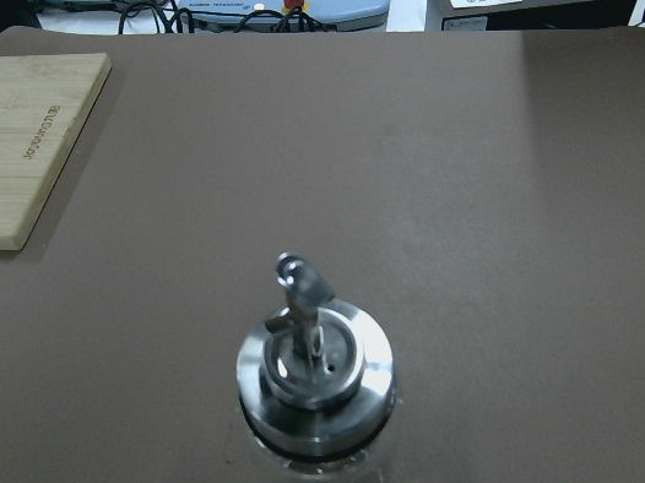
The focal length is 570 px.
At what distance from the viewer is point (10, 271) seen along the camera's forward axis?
0.42 meters

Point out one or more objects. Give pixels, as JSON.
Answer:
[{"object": "bottle cap", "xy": [314, 370]}]

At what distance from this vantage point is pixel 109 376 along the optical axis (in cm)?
36.3

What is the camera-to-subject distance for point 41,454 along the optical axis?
335 millimetres

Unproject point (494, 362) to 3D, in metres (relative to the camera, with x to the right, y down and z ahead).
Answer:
(0.106, 0.074, 0.354)

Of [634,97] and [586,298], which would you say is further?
[634,97]

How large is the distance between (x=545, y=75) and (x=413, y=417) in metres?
0.35

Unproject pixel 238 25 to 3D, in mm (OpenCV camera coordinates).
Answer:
(-112, -290, 752)

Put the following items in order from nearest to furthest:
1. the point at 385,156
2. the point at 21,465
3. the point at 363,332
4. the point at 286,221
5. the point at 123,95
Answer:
the point at 363,332
the point at 21,465
the point at 286,221
the point at 385,156
the point at 123,95

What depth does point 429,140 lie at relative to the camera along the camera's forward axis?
47.8cm

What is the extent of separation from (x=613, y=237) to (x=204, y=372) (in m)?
0.30

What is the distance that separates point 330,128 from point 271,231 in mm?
123

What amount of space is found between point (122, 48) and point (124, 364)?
14.77 inches

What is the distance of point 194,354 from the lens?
0.37 m

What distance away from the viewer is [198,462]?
1.072 feet

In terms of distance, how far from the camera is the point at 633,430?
32.4 centimetres

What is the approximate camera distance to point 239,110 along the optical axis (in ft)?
1.70

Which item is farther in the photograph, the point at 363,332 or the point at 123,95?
the point at 123,95
